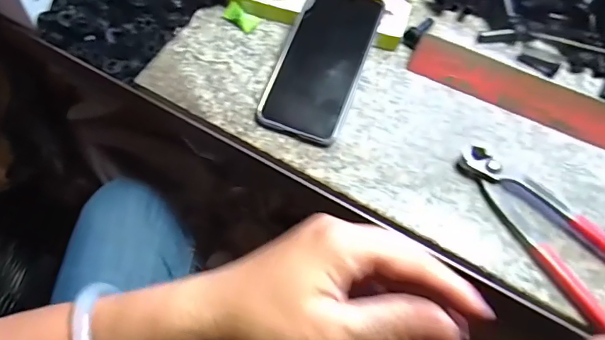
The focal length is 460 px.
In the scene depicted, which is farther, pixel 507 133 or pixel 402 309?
pixel 507 133

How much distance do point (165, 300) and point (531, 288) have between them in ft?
0.928

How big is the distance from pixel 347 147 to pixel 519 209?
145mm

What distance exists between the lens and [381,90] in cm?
44.9

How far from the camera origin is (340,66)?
1.403ft

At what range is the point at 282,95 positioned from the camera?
420 mm

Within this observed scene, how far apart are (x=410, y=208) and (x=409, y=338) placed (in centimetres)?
19.8

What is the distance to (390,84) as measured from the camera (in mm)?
453

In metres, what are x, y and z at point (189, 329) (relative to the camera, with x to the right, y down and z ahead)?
(-0.054, 0.077, 0.215)

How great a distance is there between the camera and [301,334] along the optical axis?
0.673ft

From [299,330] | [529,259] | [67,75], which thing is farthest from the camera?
[67,75]

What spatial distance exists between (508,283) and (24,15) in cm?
51.9

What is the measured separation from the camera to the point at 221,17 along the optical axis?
18.81 inches

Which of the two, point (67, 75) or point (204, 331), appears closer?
point (204, 331)

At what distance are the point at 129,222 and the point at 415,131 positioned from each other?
0.300m

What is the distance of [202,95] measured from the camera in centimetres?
42.9

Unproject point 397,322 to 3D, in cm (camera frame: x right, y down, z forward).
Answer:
(4.1, 6.7, 20.6)

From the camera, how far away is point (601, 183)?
0.422 meters

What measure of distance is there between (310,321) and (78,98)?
2.222 ft

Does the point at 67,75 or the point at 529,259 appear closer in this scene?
the point at 529,259

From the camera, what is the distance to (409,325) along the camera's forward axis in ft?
0.673

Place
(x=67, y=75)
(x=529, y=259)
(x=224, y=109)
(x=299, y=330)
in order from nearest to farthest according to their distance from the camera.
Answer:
1. (x=299, y=330)
2. (x=529, y=259)
3. (x=224, y=109)
4. (x=67, y=75)

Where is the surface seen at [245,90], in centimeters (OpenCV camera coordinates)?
(-5.5, -7.6, 43.7)
